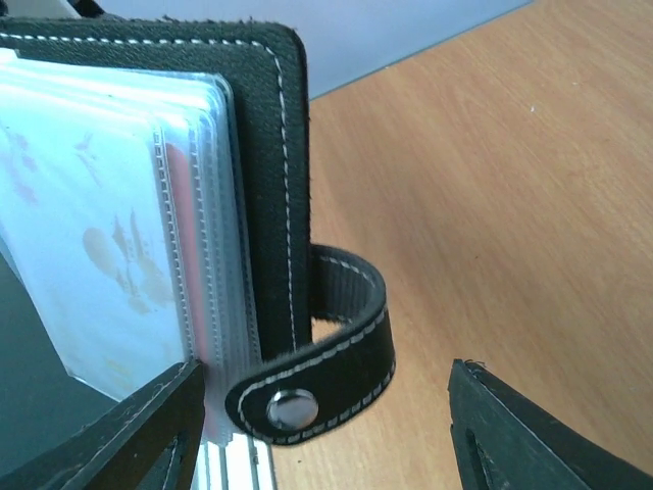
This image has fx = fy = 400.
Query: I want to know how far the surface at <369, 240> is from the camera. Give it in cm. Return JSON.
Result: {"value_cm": 44.9}
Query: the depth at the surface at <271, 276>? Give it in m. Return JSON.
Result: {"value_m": 0.092}
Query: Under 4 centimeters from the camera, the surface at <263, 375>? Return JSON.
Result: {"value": false}
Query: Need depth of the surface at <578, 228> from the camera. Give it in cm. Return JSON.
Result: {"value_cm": 38.1}
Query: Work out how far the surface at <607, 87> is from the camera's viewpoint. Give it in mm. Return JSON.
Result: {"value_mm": 462}
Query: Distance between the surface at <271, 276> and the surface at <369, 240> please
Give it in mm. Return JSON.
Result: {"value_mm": 363}
